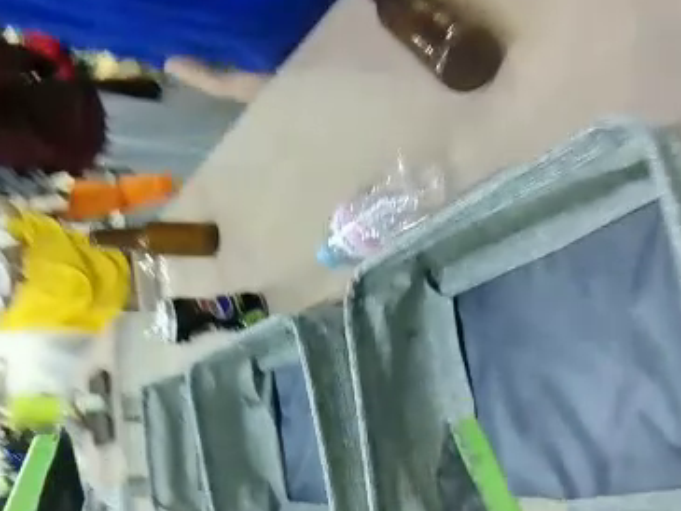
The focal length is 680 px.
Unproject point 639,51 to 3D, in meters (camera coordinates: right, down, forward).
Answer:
(0.186, -0.123, 0.376)

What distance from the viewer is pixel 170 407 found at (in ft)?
3.326

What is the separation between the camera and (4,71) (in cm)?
180.7

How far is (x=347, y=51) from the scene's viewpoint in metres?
0.665

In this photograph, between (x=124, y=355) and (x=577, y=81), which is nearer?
(x=577, y=81)

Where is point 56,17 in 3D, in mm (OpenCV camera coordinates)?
(-294, -256, 641)

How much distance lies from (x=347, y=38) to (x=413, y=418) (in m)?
0.378

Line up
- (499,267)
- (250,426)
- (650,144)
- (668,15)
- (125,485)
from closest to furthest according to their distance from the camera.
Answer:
(650,144) → (668,15) → (499,267) → (250,426) → (125,485)

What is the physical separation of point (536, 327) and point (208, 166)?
68.8 centimetres

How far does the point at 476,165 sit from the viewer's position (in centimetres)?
50.6

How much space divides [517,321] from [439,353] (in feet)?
0.264

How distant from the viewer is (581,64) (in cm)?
41.5

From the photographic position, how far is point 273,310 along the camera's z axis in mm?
816

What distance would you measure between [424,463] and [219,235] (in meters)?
0.563

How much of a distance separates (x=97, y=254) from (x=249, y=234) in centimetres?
183.9

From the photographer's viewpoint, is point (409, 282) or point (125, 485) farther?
point (125, 485)

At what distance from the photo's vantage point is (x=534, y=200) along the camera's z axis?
1.309 ft

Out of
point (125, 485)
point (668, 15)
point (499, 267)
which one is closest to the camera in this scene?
point (668, 15)

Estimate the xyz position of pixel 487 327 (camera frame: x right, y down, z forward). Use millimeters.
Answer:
(109, 52, 487)

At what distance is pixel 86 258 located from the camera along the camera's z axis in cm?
248.8

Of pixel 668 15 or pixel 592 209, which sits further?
pixel 592 209

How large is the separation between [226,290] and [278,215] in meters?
0.193

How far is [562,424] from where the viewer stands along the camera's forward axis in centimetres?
42.3
